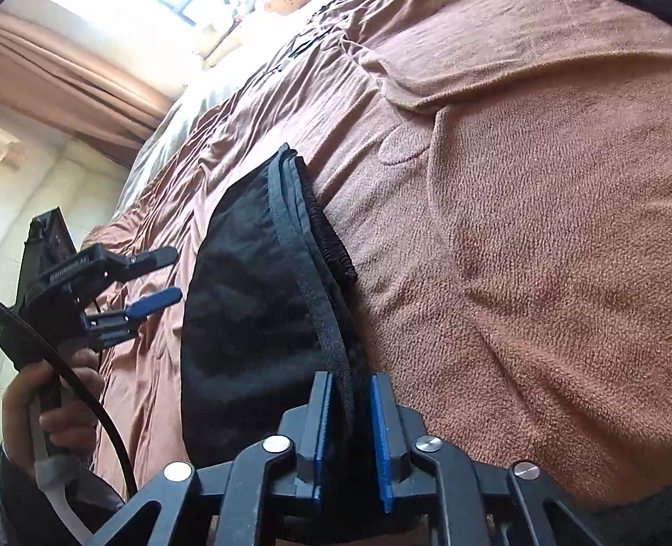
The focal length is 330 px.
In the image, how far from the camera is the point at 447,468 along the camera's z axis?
0.063 metres

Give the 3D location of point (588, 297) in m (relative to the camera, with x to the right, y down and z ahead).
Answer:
(0.103, 0.008, 0.107)

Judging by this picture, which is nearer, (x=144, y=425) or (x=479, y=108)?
(x=479, y=108)

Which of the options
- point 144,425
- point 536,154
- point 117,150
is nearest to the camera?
point 536,154

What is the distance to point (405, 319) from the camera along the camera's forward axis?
174mm

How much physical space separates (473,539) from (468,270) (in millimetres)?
131

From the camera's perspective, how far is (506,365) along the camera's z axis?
118 mm

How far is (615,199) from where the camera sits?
11.2 cm

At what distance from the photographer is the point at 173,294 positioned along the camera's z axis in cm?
24.6

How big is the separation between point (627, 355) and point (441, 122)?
19.1cm

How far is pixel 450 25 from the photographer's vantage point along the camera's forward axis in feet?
0.966

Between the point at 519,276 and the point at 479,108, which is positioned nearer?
the point at 519,276

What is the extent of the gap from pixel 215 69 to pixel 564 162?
160.5cm

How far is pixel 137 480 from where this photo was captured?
0.304m

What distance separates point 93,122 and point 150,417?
1.850m

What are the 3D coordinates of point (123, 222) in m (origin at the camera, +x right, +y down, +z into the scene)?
(-0.784, -0.201, 1.036)

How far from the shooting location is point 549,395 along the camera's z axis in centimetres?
9.8

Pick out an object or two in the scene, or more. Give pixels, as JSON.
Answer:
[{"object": "pants", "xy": [249, 312]}]
